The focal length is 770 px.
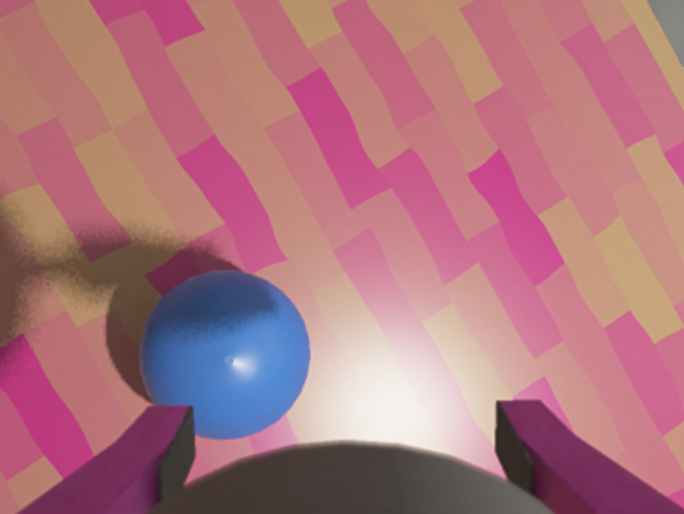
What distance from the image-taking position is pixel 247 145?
0.34 m

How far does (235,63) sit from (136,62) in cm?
4.3

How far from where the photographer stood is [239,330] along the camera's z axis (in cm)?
27.5

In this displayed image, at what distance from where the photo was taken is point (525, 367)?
362mm

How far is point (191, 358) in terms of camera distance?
0.894 feet

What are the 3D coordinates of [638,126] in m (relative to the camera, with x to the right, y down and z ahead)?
(0.146, -0.064, 0.380)

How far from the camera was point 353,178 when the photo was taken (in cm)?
35.3

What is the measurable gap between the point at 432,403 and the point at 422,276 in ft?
0.19

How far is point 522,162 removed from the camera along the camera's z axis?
1.207ft

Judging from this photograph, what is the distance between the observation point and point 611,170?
1.233 ft

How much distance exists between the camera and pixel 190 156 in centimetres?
34.0

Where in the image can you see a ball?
(226,352)

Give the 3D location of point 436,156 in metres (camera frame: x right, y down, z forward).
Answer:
(0.044, -0.047, 0.360)
